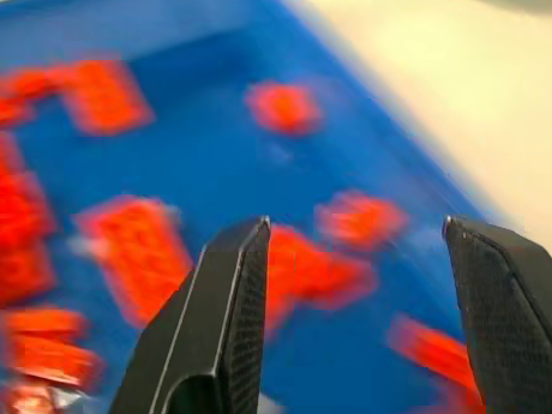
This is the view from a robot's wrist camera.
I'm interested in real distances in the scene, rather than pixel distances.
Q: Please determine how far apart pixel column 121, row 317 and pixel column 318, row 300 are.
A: 8.5 cm.
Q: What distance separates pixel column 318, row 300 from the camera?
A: 20.8 cm.
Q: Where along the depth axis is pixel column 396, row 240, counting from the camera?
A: 22.4 cm.
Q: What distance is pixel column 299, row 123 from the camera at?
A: 26.8 cm.
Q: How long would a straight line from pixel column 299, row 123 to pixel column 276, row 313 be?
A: 11.4 cm.
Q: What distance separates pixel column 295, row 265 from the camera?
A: 21.7 cm.
